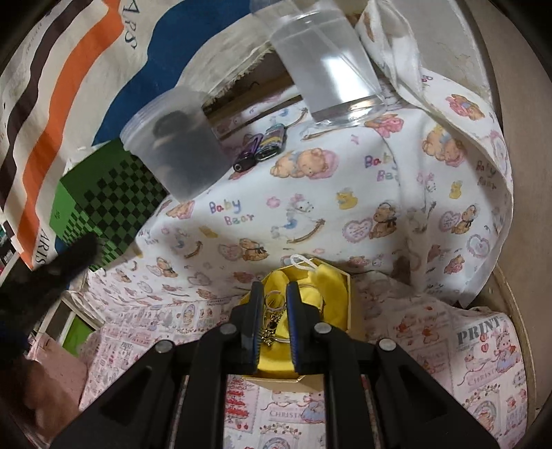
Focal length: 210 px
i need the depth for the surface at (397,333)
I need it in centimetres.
Somewhere near 14.7 centimetres.

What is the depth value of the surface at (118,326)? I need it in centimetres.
I'd say 37.7 centimetres.

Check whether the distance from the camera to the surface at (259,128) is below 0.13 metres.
no

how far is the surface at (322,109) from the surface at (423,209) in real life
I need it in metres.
Best guess: 0.120 metres.

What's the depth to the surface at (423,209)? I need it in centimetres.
Depth: 13.0 centimetres.

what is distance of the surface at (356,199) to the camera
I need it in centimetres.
Close to 15.5 centimetres.

